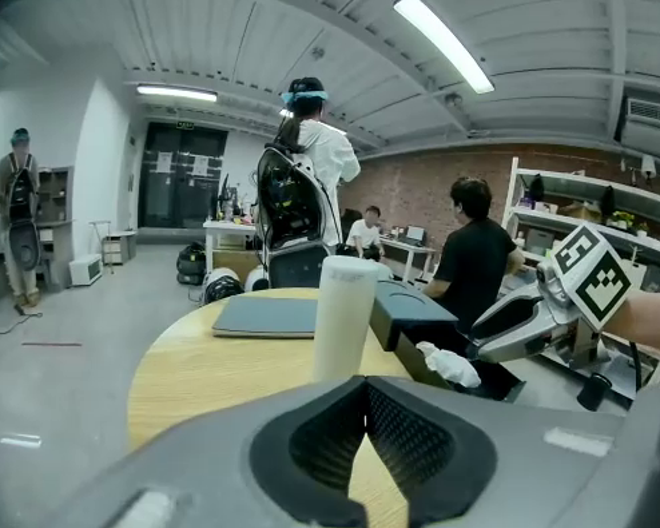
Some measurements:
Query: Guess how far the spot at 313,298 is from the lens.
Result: ~0.520 meters.
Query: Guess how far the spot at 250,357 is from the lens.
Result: ~0.284 meters.
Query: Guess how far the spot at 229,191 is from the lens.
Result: ~2.508 meters.
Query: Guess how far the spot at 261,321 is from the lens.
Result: ~0.365 meters.
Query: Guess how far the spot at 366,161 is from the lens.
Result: ~4.639 meters.
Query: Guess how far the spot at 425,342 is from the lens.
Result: ~0.319 meters.
